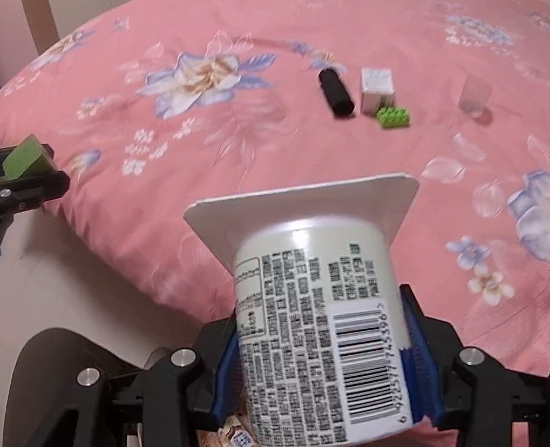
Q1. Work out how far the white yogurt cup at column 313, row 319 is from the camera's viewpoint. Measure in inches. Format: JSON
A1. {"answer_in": 2.8}

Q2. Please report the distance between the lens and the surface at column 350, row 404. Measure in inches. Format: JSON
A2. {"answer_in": 2.5}

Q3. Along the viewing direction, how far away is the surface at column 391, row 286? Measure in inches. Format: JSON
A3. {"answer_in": 3.1}

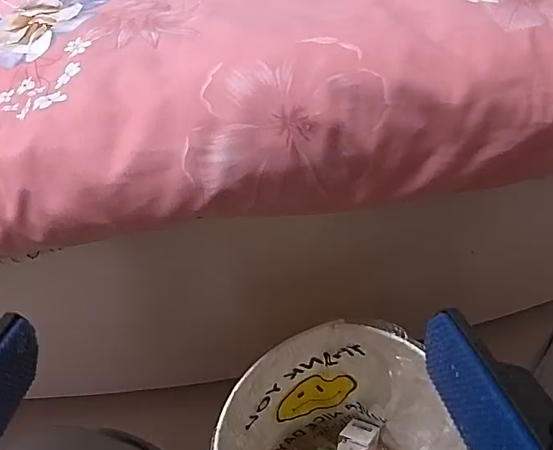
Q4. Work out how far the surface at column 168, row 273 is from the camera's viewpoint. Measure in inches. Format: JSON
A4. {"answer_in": 21.1}

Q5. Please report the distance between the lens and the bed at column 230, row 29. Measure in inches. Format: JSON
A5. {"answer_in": 16.3}

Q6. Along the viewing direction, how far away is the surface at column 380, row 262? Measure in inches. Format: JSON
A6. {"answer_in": 23.4}

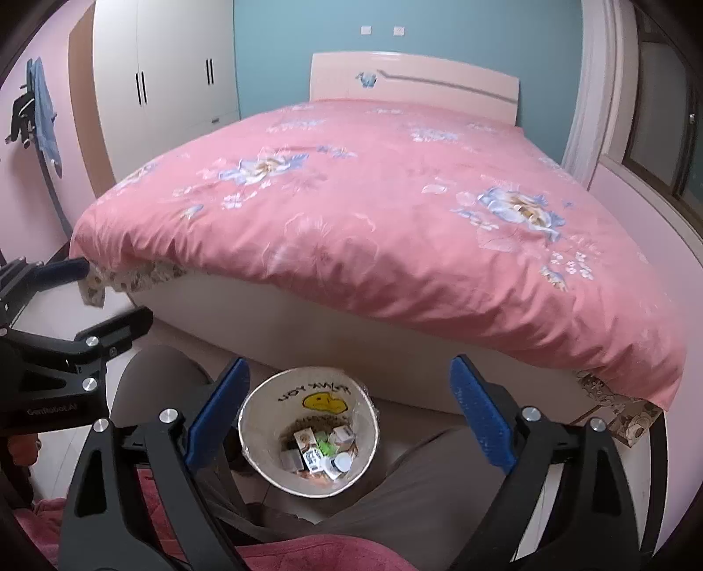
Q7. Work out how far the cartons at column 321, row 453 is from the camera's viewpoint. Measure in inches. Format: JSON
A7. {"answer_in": 22.3}

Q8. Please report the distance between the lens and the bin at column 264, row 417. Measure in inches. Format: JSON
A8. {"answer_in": 19.5}

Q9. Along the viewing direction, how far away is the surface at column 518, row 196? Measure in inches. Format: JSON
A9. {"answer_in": 19.4}

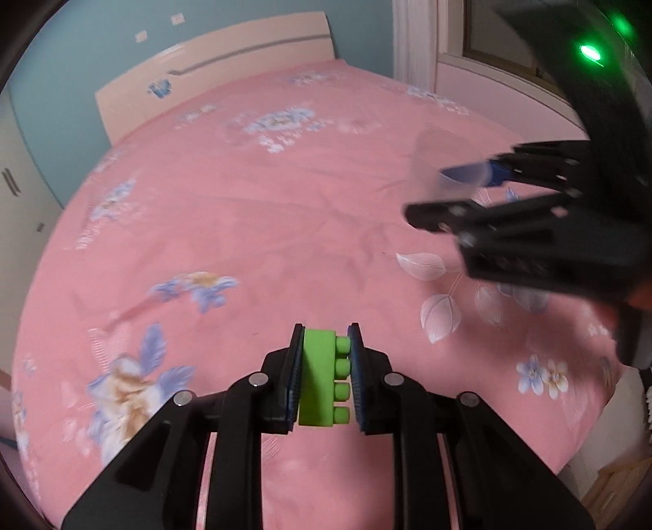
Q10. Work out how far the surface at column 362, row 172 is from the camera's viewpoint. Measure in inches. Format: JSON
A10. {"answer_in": 16.7}

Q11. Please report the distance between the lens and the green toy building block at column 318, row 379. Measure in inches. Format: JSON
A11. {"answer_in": 3.7}

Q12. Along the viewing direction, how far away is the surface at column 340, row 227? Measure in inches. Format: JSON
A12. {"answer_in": 13.8}

